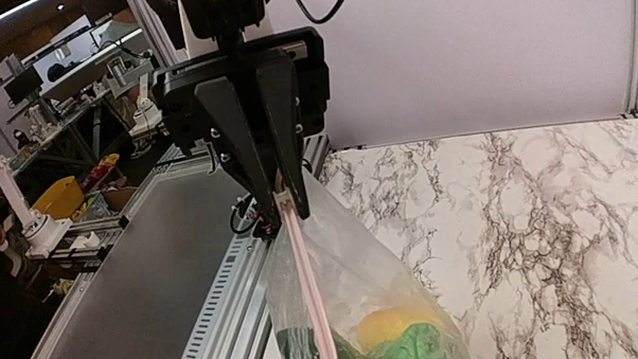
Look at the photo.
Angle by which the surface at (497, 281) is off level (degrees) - 0 degrees
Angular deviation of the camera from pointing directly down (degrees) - 56 degrees
